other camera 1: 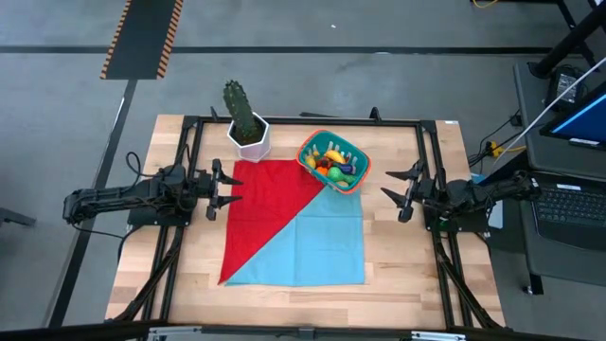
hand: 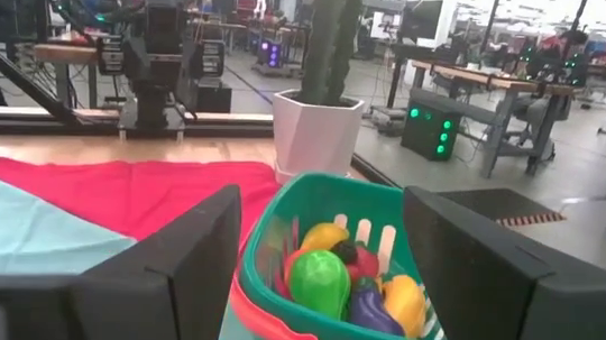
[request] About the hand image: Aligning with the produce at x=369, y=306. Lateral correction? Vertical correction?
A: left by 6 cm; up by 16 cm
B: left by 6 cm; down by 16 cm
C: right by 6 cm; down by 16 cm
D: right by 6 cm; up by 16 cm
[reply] C
